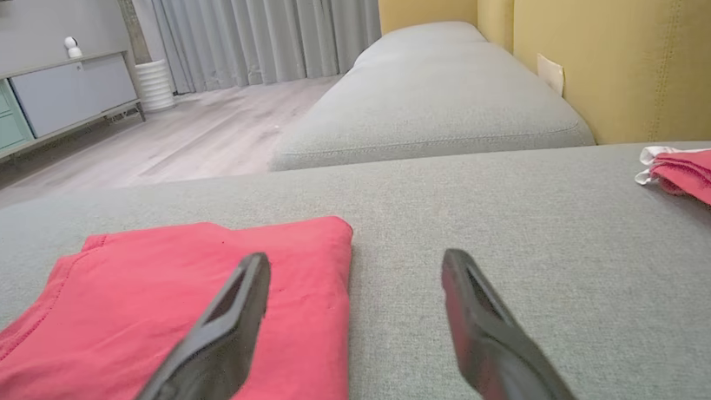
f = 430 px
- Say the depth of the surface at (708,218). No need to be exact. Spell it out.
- thirty centimetres
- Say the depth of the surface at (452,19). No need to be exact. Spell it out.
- two hundred seventy-two centimetres
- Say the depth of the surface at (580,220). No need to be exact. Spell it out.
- thirty-two centimetres
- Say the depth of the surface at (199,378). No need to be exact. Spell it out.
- seven centimetres
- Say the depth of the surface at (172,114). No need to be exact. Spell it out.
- three hundred twenty-nine centimetres
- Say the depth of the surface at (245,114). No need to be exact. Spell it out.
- two hundred eighty-three centimetres
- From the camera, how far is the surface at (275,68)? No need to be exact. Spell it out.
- three hundred ninety-eight centimetres
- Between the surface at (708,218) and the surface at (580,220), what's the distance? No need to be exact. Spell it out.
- nine centimetres
